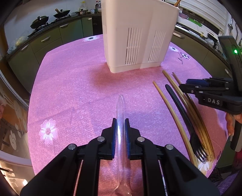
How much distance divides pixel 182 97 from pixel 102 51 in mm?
238

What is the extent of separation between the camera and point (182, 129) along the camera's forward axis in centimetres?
12.0

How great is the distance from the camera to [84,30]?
3.729 feet

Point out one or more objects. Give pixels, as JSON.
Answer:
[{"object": "clear glass spoon", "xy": [120, 114]}]

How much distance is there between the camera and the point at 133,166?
9.4 cm

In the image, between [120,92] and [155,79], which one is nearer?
[120,92]

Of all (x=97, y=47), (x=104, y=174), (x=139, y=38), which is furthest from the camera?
(x=97, y=47)

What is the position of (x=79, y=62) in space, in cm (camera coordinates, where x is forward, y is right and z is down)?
(21.1, -10.6, -9.6)

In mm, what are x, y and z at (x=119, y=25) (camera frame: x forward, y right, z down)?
(102, -1, -106)

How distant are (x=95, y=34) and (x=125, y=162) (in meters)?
1.478

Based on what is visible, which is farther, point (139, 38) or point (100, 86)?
point (100, 86)

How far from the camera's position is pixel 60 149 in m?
0.098

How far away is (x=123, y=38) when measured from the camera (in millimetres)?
124

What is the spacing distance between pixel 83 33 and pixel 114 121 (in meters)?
1.682

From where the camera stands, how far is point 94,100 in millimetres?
147

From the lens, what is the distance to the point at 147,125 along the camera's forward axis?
127 millimetres

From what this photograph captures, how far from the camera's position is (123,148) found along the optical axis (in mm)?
108

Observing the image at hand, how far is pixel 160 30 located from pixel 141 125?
167mm
